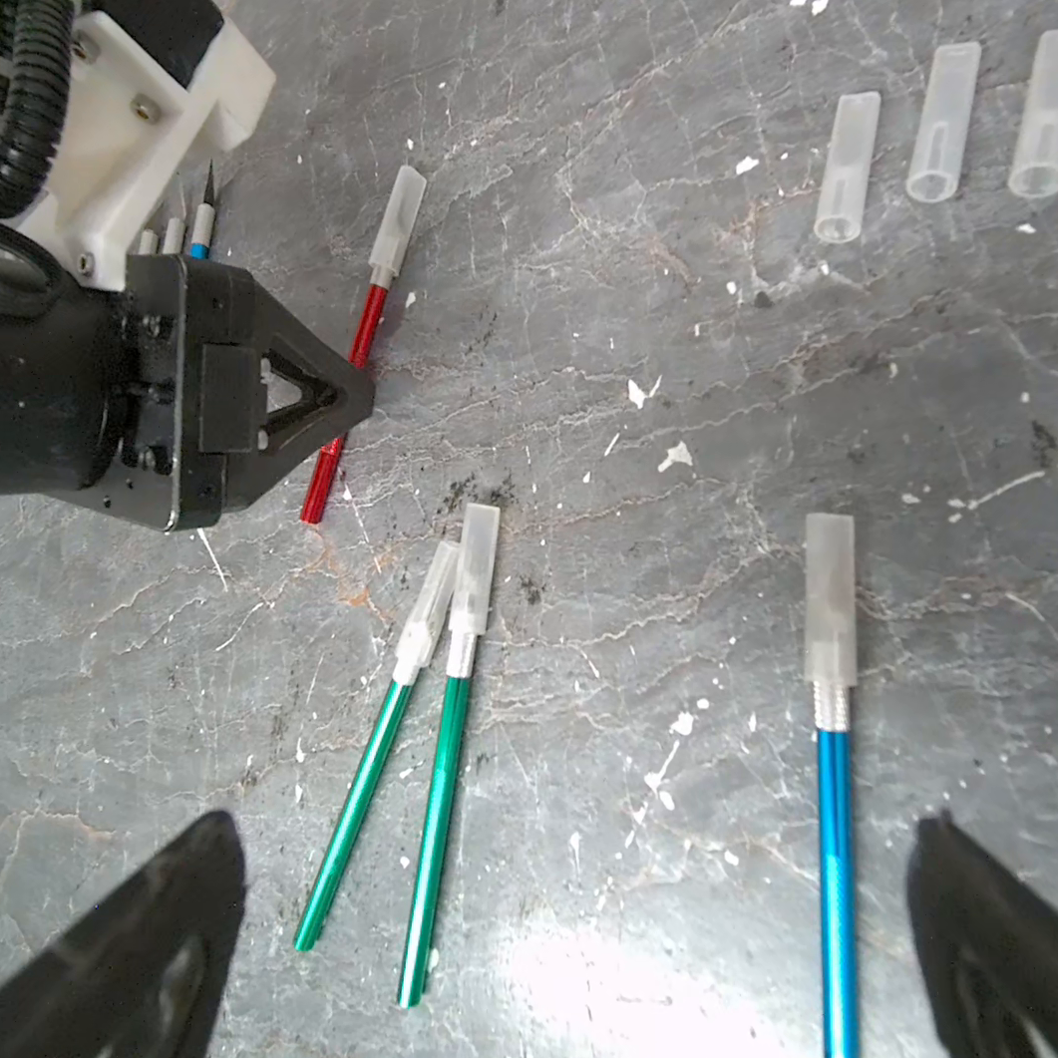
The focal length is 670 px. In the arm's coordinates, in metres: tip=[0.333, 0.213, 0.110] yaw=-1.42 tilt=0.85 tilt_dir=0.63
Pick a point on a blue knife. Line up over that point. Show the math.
Blue knife: at (837, 797)
Where the gripper would land: (757, 759)
Error right in the image ≈ 0.020 m
Error up in the image ≈ -0.006 m
Image right, in the arm's axes = (cos(yaw), sin(yaw)) = (cos(-1.42), sin(-1.42)) = (0.150, -0.989)
Image up, in the arm's axes = (-sin(yaw), cos(yaw)) = (0.989, 0.150)
Move = error right × image right + error up × image up = 0.020 × (0.150, -0.989) + (-0.006) × (0.989, 0.150) = (-0.003, -0.021) m
New position = tip + move = (0.333, 0.213) + (-0.003, -0.021) = (0.330, 0.192) m
Length of the move = √((-0.003)² + (-0.021)²) = 0.021 m
Already lined up (within 0.02 m)? 0.021 ≥ 0.02, so no
